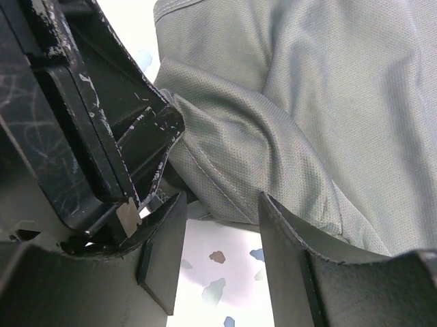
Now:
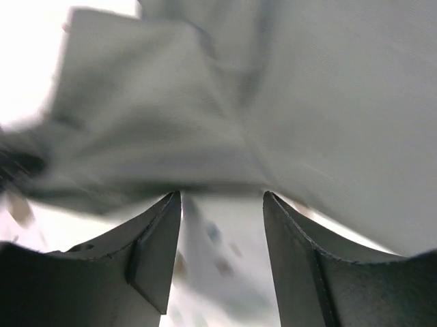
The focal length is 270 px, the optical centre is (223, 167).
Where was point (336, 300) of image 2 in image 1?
on the gripper
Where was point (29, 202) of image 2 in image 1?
hidden
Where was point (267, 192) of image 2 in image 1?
on the gripper
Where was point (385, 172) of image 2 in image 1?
hidden
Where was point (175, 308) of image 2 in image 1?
out of view
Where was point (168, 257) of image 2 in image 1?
on the gripper
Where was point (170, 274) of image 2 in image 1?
on the gripper
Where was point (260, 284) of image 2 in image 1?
out of view
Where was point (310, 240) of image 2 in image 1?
on the gripper
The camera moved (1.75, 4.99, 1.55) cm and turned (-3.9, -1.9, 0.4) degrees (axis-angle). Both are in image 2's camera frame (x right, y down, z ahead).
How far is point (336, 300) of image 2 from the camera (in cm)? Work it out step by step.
Match in image 1: it moves with the camera, so can't triangulate
Estimated depth ~ 5.8 cm
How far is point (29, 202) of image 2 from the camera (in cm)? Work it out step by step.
Match in image 1: hidden, so can't triangulate
Estimated depth ~ 17.2 cm
